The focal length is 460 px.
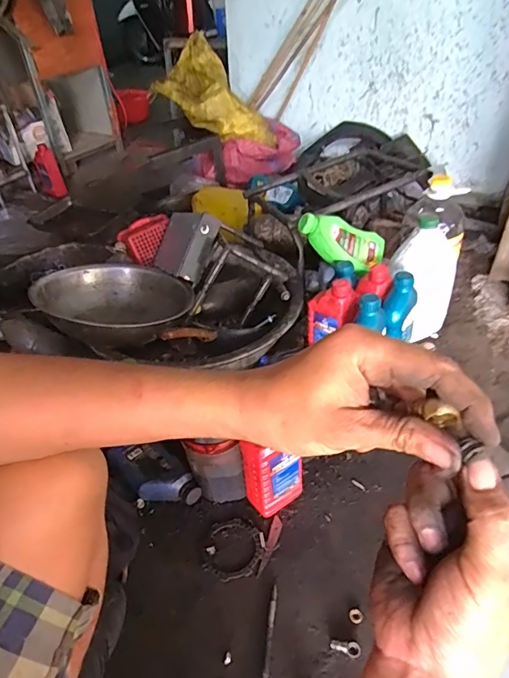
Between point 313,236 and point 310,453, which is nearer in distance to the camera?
point 310,453

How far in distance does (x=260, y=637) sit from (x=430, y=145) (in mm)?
1662

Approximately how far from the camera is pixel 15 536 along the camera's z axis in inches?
11.53

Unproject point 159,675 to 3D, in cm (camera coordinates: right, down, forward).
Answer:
(-14.4, 51.0, 64.9)

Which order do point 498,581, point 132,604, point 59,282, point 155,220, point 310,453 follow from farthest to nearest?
1. point 155,220
2. point 59,282
3. point 132,604
4. point 310,453
5. point 498,581

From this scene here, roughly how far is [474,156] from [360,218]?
44.0cm

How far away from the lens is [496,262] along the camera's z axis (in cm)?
131.8

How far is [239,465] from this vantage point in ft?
2.687

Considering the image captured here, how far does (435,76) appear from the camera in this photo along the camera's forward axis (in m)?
1.596

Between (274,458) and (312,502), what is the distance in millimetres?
165

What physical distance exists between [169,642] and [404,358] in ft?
2.202

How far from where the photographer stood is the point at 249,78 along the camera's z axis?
1920mm

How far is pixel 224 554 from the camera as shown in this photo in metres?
0.790

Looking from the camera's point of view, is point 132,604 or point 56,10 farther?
point 56,10

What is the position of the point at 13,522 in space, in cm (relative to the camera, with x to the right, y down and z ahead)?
(-16.2, 12.4, 29.3)

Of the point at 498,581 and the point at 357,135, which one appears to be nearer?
the point at 498,581

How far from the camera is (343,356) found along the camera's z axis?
0.265 m

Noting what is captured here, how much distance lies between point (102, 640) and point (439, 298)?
103.2 centimetres

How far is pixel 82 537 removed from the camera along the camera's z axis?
1.114 feet

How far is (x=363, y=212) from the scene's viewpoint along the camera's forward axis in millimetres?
1640

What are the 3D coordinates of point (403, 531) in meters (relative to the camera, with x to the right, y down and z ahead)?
(0.090, 0.117, 0.272)

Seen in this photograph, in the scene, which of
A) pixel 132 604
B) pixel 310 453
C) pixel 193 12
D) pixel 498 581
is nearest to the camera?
pixel 498 581

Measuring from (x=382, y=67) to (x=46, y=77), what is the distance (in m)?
1.484
